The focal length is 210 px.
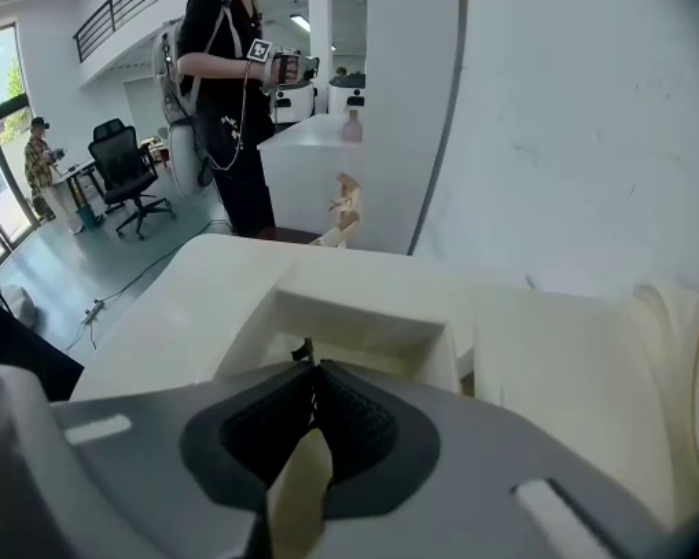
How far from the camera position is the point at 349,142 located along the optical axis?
0.65m

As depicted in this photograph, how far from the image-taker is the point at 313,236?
88.3 cm

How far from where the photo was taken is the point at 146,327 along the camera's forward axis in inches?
6.32

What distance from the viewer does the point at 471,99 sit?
0.39m

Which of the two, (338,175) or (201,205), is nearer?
(338,175)

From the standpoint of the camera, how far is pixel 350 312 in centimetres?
11.9

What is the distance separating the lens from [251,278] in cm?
21.7

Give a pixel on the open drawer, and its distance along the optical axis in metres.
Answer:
(360, 319), 0.122 metres

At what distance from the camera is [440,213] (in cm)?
64.7

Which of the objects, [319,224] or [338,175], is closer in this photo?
[338,175]

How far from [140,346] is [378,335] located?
0.23 metres

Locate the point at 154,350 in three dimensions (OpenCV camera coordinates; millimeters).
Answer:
(-188, 75, 147)

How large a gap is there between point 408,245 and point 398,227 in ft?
0.36

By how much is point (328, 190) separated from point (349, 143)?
189 millimetres

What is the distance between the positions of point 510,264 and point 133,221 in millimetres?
3096

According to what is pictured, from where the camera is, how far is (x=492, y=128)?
0.33 m

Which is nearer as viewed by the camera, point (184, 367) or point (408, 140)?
point (184, 367)

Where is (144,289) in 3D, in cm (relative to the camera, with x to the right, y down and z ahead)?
(-146.5, 9.4, 108.4)
